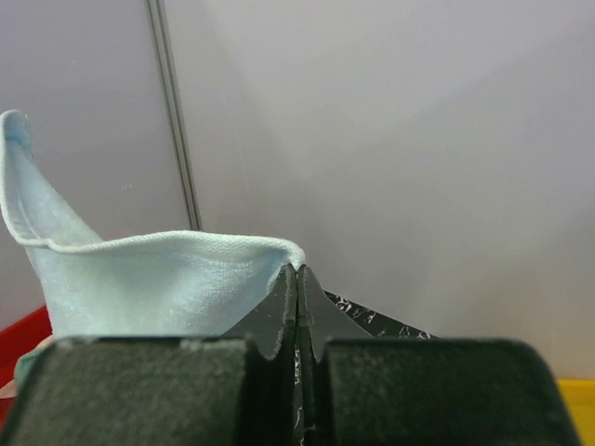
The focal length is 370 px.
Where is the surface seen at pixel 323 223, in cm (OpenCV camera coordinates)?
(5.3, -0.9, 89.4)

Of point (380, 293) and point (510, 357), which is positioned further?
point (380, 293)

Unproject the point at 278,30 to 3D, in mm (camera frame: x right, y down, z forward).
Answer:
(-45, -391, 718)

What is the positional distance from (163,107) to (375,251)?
26.17 inches

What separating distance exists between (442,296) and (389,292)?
0.126 meters

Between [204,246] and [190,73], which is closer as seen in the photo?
[204,246]

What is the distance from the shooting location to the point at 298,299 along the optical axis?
107 mm

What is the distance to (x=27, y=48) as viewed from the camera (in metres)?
0.683

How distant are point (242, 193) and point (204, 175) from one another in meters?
0.139

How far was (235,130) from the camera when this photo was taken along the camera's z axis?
0.903m

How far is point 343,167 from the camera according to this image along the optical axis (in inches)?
30.94

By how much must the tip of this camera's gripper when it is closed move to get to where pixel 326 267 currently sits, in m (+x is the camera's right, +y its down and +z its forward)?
(0.069, 0.086, 0.812)

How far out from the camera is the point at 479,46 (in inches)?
21.81

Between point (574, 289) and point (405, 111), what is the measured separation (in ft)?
1.445

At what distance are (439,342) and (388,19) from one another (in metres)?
0.687

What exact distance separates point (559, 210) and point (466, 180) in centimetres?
15.3

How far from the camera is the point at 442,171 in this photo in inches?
26.56

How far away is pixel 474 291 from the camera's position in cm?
75.7

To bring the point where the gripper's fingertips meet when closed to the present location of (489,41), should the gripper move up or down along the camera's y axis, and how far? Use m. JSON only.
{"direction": "up", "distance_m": 0.300}

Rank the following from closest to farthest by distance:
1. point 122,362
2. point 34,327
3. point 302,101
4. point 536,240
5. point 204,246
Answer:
point 122,362
point 204,246
point 536,240
point 302,101
point 34,327

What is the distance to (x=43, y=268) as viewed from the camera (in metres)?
0.184

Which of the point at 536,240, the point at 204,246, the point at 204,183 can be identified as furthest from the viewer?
the point at 204,183

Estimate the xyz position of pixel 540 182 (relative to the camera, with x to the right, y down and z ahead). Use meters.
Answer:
(0.394, -0.073, 0.594)

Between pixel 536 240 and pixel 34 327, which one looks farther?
pixel 34 327

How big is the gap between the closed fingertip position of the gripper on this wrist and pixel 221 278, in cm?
3.2

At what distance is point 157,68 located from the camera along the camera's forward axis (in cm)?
91.0

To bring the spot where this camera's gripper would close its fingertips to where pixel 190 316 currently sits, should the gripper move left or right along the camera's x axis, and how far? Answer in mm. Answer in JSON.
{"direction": "left", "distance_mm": 50}
